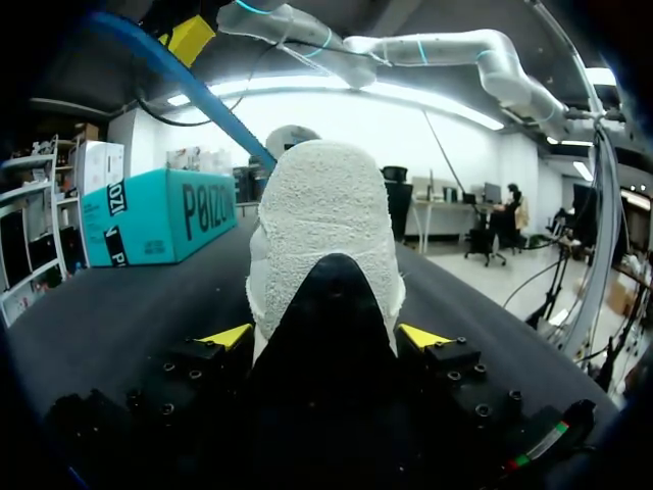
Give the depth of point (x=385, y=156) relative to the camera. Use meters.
Estimated at 3.05 m.

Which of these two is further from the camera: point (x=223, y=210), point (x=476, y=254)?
The farther one is point (x=476, y=254).

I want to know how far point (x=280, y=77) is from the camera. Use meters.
Approximately 2.13 m.

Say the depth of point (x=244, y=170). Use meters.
I'd say 2.53 m.

